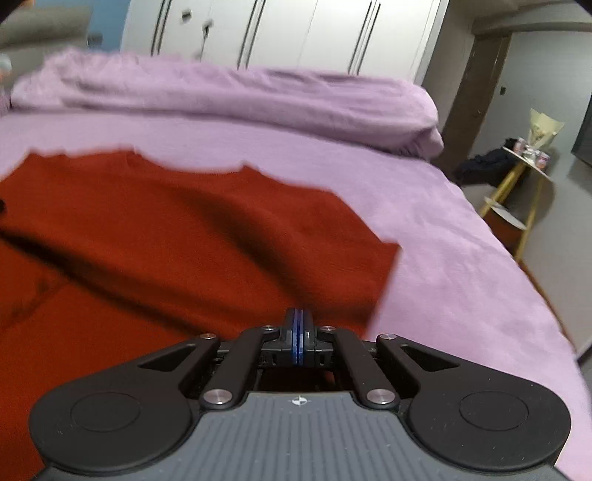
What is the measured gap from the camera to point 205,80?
2.117 feet

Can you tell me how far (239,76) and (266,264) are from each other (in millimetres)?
741

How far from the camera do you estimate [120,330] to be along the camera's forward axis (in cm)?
12.5

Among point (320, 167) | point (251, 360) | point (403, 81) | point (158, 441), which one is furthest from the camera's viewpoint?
point (403, 81)

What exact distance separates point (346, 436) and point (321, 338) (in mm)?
58

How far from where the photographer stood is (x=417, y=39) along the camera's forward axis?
54.90 inches

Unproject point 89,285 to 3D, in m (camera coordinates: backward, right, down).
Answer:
(-0.139, -0.136, 0.022)

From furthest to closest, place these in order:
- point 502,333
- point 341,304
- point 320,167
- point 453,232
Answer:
point 320,167 → point 453,232 → point 502,333 → point 341,304

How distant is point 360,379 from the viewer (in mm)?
64

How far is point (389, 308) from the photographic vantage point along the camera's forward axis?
20.1cm

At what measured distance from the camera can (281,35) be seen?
1504 millimetres

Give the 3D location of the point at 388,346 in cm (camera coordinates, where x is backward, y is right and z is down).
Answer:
(-8.3, 2.9, 3.1)

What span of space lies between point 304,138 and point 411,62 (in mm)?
1665

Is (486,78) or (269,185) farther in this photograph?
(486,78)

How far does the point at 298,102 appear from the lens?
0.57 metres

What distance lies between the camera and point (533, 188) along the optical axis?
1.42 meters

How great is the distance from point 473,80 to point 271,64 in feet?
8.19

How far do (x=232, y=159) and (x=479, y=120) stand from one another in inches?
119.21

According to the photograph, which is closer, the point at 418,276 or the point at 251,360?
the point at 251,360

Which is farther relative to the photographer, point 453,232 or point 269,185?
point 453,232

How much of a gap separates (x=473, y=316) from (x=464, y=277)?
60 millimetres

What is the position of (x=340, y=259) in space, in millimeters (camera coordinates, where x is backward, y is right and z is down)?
(-202, 30, 5)

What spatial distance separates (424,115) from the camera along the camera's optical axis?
644 millimetres
